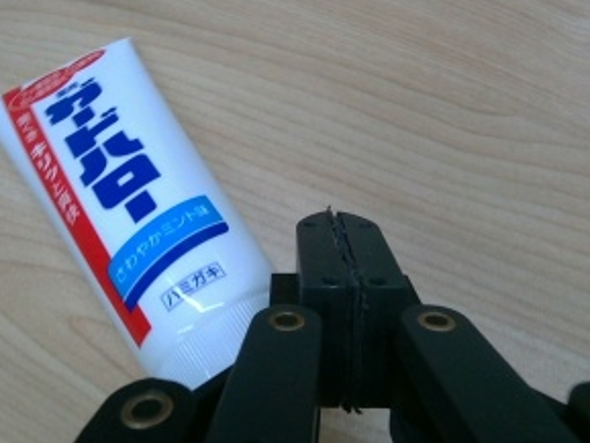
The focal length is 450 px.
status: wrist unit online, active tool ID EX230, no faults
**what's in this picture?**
A white toothpaste tube with red and blue Japanese print lies on a light wood-grain surface, with a black gripper in front.

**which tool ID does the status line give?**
The active tool ID is EX230.

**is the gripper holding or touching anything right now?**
The jaws are closed together with nothing visible between them.

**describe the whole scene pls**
A black gripper with brass-coloured rings at its joints reaches in from the bottom of the frame. To its left, a white tube with blue and red Japanese lettering lies on a pale wood-grain surface, its cap end partly behind the gripper. The rest of the surface in view is clear.

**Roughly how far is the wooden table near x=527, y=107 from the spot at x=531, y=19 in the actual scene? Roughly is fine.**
Close to 5 centimeters.

